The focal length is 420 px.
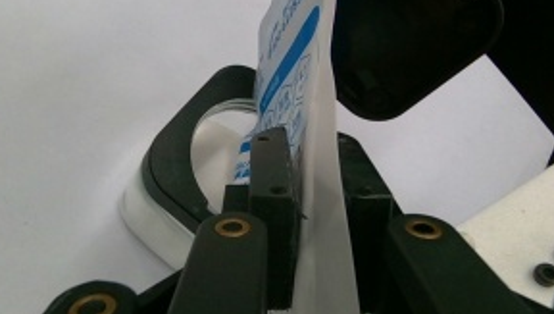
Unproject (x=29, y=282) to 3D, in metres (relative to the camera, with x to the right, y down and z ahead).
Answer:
(-0.115, 0.058, 0.188)

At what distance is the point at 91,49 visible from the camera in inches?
9.54

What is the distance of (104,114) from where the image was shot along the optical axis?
23.2 centimetres

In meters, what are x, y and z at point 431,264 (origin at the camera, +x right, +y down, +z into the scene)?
(0.024, 0.017, 0.066)

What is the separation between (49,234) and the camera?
19.9 cm

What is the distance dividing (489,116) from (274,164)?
0.378m

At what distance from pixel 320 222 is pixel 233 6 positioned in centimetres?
25.7

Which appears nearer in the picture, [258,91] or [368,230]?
[368,230]

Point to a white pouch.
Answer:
(304, 101)

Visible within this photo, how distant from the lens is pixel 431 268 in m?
0.065

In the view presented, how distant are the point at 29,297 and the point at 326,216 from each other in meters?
0.169

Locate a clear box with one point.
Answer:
[189, 166]

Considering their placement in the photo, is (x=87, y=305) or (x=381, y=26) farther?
(x=381, y=26)

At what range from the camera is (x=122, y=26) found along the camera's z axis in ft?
0.844

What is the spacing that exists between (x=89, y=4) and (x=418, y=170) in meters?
0.265

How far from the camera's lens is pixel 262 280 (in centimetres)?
6.3

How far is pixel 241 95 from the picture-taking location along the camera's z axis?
0.598ft

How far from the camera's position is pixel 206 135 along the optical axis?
7.23 inches

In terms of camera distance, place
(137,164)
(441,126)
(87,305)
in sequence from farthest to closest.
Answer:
(441,126)
(137,164)
(87,305)
